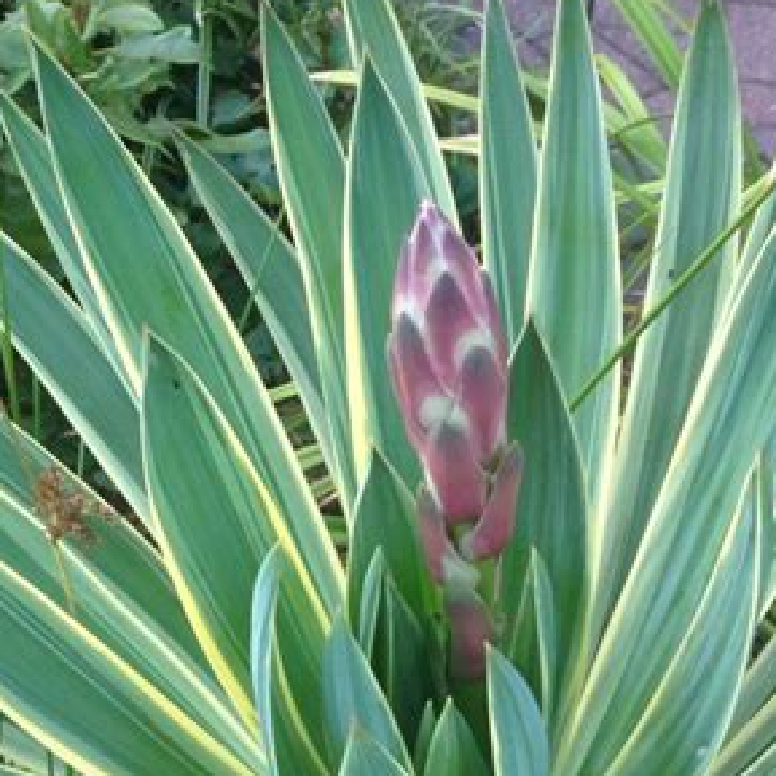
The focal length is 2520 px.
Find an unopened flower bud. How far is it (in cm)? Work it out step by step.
Position in the image: (457, 422)
Endpoints: (430, 208), (479, 675)
Size in the image = sqrt((479 - 430)^2 + (675 - 208)^2) = 470 px
True size ≈ 22.2 cm
Distance from the camera = focal length * true size / size in the image = 2520 * 22.2 / 470 = 119.0 cm
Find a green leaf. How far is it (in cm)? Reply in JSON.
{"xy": [712, 471], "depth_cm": 143.0}
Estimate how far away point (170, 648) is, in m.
1.464
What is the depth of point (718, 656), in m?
1.275
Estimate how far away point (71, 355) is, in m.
1.534
